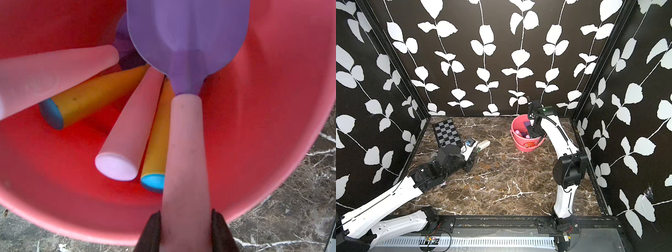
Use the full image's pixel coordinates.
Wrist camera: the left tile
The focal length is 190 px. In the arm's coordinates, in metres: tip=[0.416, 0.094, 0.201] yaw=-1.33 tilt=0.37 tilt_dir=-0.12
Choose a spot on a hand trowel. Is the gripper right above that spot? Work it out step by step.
Hand trowel: pixel (187, 17)
Going straight down, the gripper lands at: (183, 222)
Error right in the image ≈ 0.005 m
Error up in the image ≈ 0.103 m
Image right, in the arm's axes = (cos(yaw), sin(yaw)) = (cos(-1.33), sin(-1.33)) = (0.238, -0.971)
Image up, in the arm's axes = (-sin(yaw), cos(yaw)) = (0.971, 0.238)
Move = error right × image right + error up × image up = 0.005 × (0.238, -0.971) + 0.103 × (0.971, 0.238) = (0.101, 0.020) m
Goal = tip + move = (0.416, 0.094) + (0.101, 0.020) = (0.517, 0.114) m
Length of the move = √(0.101² + 0.020²) = 0.103 m
Lined up (within 0.02 m)? 0.103 ≥ 0.02, so no
